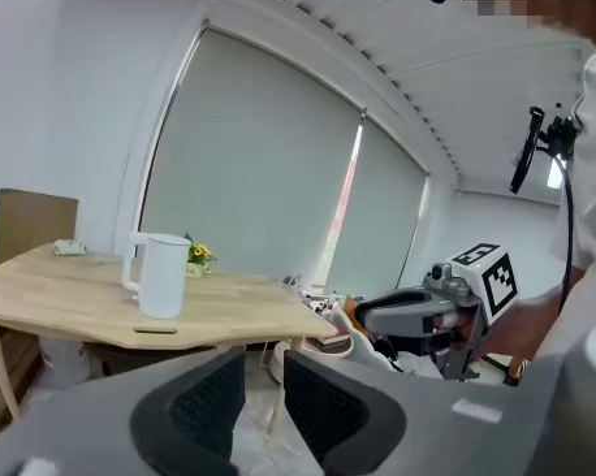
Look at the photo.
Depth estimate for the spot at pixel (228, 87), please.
125.3cm
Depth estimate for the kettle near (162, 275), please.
46.3cm
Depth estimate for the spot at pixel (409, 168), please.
281.3cm
